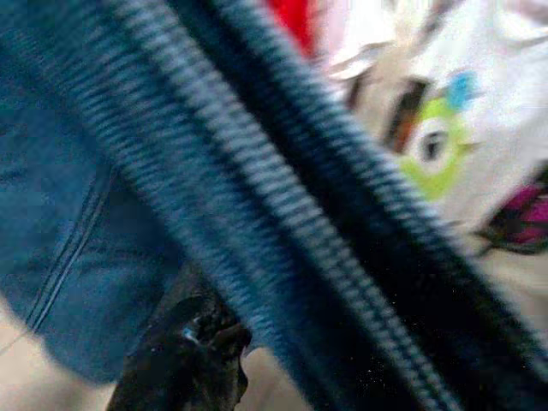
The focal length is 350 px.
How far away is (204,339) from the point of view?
6.1 cm

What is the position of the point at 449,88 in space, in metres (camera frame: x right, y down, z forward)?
(0.374, -0.237, 0.728)

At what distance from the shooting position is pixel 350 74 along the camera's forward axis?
68.6 centimetres

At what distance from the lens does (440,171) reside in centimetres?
78.4

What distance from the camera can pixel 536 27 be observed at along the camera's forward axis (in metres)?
0.59

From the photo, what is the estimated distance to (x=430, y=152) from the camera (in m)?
0.79

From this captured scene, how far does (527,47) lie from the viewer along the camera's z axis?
605mm

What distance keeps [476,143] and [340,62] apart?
331 millimetres

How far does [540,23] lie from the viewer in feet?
1.91

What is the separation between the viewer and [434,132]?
77.7 centimetres

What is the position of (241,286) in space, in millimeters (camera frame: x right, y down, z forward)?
(-6, 15, 60)

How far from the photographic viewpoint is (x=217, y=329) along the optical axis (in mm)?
63

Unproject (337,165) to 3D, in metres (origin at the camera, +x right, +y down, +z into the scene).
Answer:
(0.011, -0.006, 0.059)
